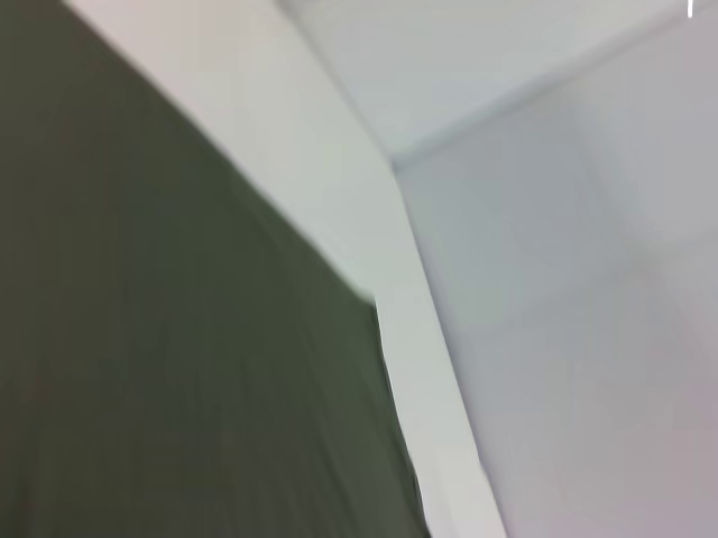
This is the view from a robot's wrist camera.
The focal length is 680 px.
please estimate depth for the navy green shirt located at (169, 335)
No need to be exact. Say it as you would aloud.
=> Forty centimetres
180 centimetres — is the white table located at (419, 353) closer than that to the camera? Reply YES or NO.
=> YES
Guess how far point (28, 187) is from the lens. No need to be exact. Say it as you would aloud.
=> Thirty-four centimetres
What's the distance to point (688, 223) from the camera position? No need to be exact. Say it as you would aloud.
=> One hundred one centimetres
